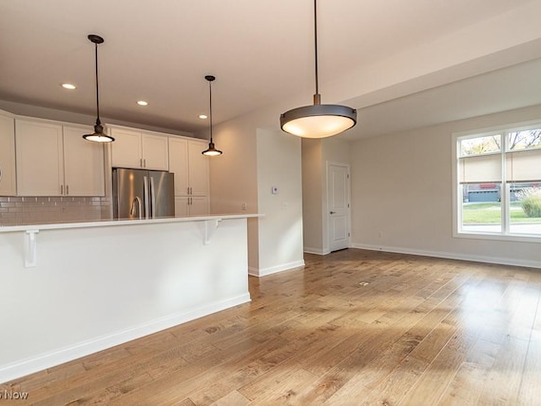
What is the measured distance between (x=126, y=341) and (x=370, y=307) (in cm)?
248

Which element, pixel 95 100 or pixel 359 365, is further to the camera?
pixel 95 100

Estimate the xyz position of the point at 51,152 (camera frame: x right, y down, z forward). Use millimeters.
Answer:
(-3079, -709, 4233)

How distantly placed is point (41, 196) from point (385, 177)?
6.43 metres

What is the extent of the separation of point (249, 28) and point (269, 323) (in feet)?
9.02

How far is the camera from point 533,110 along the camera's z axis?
4.75 meters

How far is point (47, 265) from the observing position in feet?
7.49

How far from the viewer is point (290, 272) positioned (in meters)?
4.99

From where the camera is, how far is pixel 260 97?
13.7 ft

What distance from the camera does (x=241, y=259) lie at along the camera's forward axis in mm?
3585

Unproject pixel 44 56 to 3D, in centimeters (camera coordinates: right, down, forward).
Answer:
(-227, -147, 302)

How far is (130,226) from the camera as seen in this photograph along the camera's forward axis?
272 centimetres

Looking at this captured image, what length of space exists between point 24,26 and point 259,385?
338 centimetres

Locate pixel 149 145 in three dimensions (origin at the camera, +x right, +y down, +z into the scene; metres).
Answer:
(-1.99, -0.94, 4.91)

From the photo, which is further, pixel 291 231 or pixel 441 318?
pixel 291 231

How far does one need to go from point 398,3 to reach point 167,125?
462 cm

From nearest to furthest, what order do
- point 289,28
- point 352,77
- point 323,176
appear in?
point 289,28 → point 352,77 → point 323,176

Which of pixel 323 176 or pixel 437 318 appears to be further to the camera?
pixel 323 176

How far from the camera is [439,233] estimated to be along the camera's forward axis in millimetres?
5900

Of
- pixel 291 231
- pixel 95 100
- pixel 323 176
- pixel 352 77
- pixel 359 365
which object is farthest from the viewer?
pixel 323 176

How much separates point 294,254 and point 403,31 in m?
3.82

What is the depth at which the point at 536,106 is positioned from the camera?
4714mm

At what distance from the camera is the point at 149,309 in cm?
280
